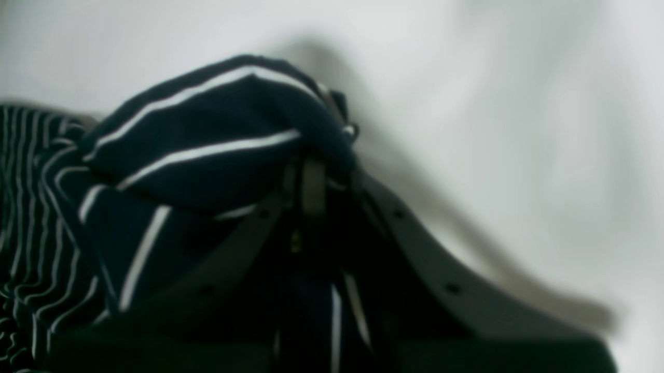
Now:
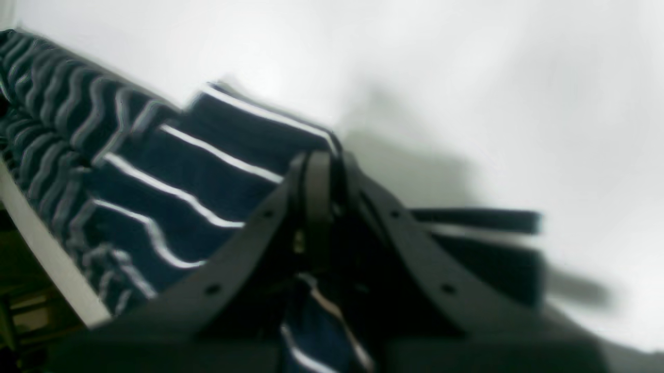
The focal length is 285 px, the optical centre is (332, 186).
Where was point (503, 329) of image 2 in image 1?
on the gripper
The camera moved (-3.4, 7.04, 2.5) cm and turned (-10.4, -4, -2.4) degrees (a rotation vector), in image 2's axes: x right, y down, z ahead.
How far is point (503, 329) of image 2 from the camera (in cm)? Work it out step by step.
In image 1: it moves with the camera, so can't triangulate
Depth by eye ≈ 4.9 cm
